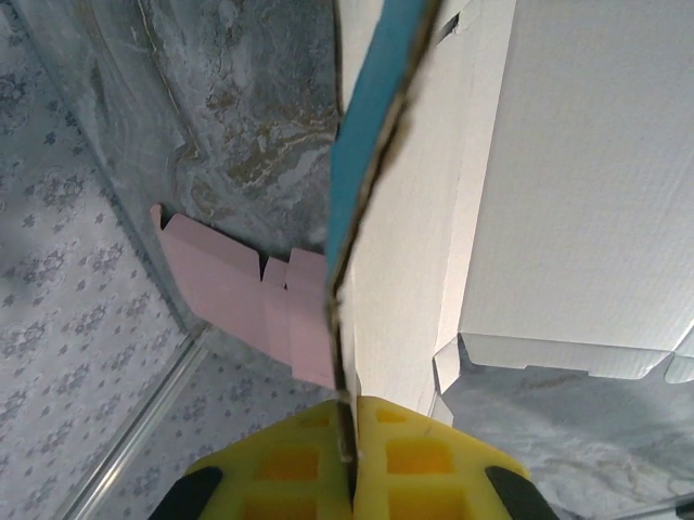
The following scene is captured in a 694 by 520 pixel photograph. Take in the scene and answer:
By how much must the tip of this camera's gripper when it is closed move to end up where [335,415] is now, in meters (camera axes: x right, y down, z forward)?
(-0.004, -0.006, -0.013)

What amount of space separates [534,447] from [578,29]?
515 millimetres

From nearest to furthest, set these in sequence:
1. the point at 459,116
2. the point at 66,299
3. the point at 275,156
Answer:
the point at 459,116 < the point at 275,156 < the point at 66,299

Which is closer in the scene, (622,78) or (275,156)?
(622,78)

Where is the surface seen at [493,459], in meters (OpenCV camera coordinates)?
(0.022, 0.031, 0.065)

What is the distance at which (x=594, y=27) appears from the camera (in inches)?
6.36

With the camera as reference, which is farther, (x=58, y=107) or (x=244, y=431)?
(x=244, y=431)

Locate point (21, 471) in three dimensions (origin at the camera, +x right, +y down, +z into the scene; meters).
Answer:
(-0.419, 0.271, 0.537)

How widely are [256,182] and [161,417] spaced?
0.57 meters

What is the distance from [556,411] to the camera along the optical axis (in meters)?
0.45

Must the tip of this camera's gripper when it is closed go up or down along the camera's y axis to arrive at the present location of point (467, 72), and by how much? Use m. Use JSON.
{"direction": "up", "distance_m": 0.105}

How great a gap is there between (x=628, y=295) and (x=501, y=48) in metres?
0.15

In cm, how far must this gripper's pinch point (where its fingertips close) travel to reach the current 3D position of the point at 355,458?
2.8

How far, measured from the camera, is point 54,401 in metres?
0.55

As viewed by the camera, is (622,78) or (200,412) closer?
(622,78)

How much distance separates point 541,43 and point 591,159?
2.27 inches

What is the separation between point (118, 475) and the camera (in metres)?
0.69

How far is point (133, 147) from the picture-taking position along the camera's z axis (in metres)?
0.40

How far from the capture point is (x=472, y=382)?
0.47 metres

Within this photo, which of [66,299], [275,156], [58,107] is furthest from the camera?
[66,299]

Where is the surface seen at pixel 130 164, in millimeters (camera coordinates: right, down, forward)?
(-218, -97, 422)

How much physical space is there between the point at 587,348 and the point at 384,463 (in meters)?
0.24

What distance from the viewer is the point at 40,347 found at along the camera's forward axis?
49.7cm

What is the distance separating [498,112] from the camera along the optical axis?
18.3cm

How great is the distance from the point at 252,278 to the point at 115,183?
18.9 centimetres

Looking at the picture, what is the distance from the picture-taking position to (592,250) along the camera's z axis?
0.22m

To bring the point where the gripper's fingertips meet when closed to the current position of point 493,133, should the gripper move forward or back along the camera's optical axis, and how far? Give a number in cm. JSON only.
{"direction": "forward", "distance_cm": 9.5}
